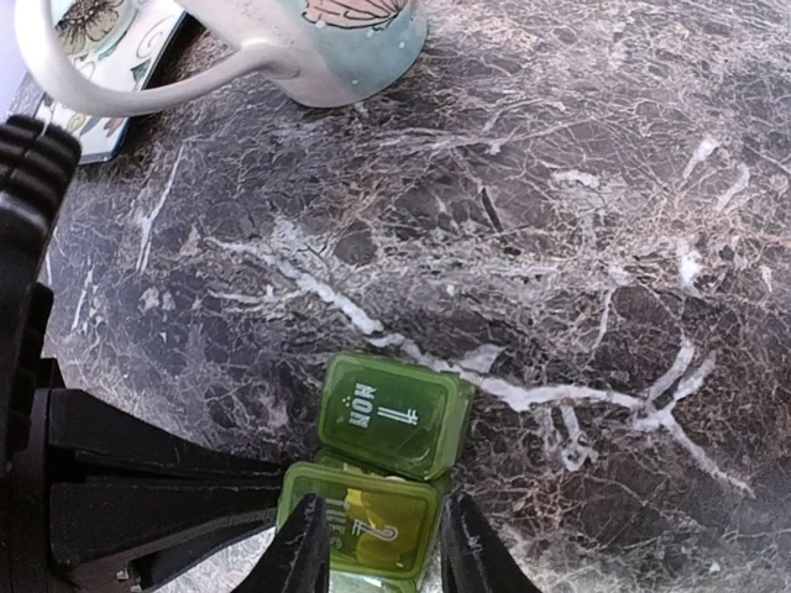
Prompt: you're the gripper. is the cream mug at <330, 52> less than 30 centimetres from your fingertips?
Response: Yes

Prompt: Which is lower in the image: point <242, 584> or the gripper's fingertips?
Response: Point <242, 584>

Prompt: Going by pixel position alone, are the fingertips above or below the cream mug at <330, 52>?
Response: Below

